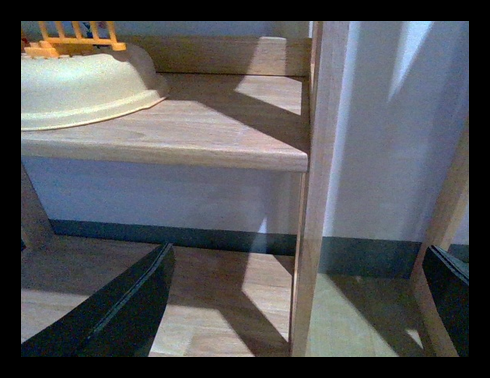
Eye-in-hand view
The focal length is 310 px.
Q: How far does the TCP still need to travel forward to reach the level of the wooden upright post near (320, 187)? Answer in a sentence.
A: Counting only the direction the gripper points, the wooden upright post near (320, 187) is ahead of the jaw tips by 0.140 meters.
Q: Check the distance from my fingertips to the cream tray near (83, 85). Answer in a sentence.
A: Distance from the claw tips to the cream tray near (83, 85) is estimated at 0.268 meters.
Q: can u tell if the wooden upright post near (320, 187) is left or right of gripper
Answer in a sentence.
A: With the gripper as reference, the wooden upright post near (320, 187) sits to the right.
